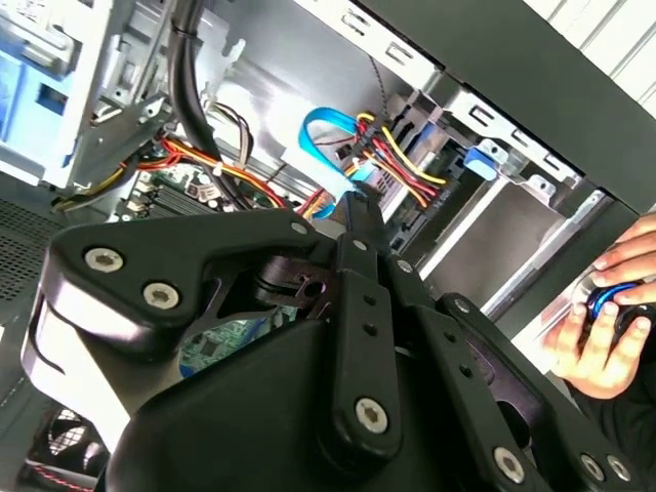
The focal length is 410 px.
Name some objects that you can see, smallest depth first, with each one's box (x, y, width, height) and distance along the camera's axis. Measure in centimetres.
red and yellow wires: [357, 113, 89, 95]; 20.5 cm
black cable bundle: [168, 0, 84, 210]; 22.2 cm
red and yellow wires: [162, 138, 123, 70]; 26.0 cm
black computer fan: [31, 409, 79, 69]; 33.3 cm
green circuit board: [180, 308, 116, 64]; 43.7 cm

